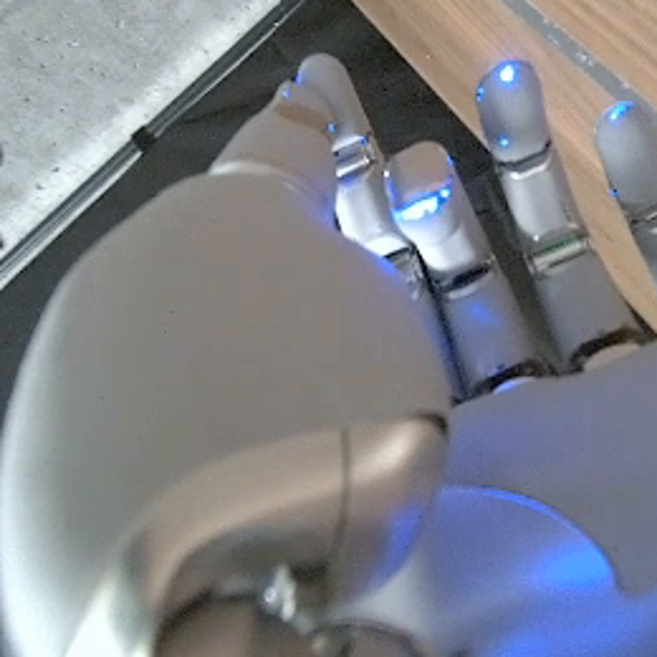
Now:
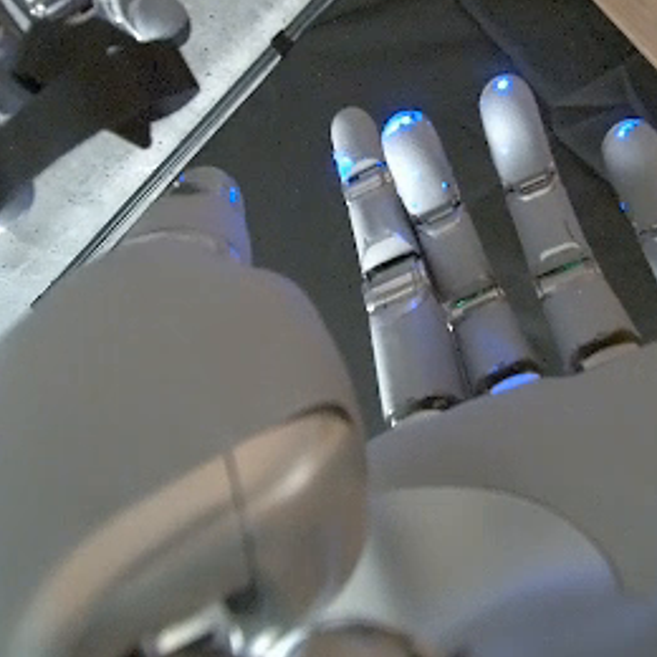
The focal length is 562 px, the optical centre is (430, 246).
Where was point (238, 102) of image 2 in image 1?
[92, 198]
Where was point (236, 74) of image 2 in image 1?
[89, 169]
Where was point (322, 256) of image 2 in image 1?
hidden
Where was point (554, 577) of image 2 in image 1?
moved
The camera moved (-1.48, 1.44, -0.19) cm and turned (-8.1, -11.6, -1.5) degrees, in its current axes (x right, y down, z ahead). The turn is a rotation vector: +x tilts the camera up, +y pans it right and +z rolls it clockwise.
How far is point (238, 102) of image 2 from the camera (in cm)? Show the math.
In image 1: (92, 198)
Lens distortion: small, but non-square pixels can throw off triangulation
Depth ≈ 83.2 cm
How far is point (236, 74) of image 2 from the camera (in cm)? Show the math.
In image 1: (89, 169)
Lens distortion: small, but non-square pixels can throw off triangulation
Depth ≈ 84.6 cm
